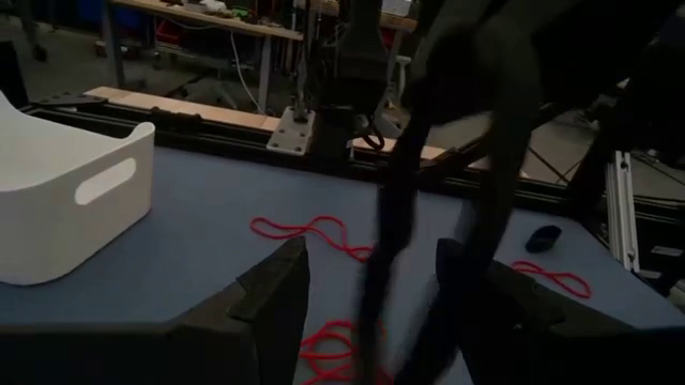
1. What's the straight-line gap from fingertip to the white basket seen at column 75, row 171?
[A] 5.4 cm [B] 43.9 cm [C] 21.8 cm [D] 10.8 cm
[C] 21.8 cm
